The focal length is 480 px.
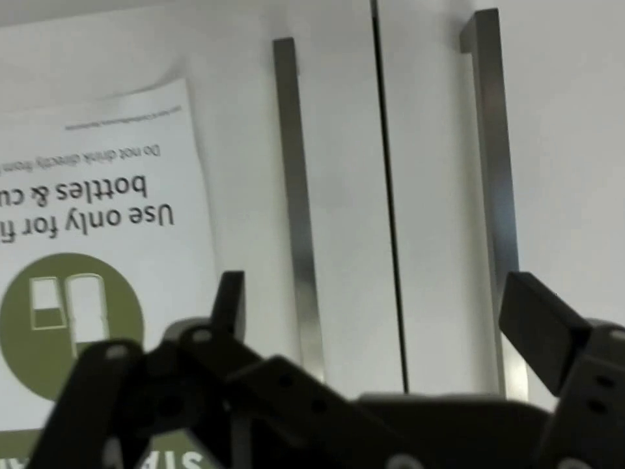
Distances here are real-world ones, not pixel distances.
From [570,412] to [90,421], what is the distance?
8.4cm

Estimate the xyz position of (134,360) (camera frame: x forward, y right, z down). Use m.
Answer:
(0.103, -0.039, 0.028)

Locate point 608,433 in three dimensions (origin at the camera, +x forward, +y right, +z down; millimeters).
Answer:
(80, 47, 32)

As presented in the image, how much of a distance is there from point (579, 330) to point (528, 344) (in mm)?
20

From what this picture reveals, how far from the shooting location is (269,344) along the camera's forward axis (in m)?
0.31

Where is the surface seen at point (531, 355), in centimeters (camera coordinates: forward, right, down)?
(14.6, 6.5, 3.6)

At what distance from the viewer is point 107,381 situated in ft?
0.31

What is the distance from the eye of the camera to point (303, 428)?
0.261ft

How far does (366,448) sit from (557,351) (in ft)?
0.27

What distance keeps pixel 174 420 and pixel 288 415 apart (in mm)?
45

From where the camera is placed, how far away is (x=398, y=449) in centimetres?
7.3

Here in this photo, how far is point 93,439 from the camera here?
80 mm

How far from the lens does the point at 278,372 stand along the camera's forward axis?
94 millimetres

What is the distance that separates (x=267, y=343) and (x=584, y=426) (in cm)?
24.5

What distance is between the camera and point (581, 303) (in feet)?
1.00

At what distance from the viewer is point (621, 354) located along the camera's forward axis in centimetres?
11.3

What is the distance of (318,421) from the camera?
8.1 centimetres
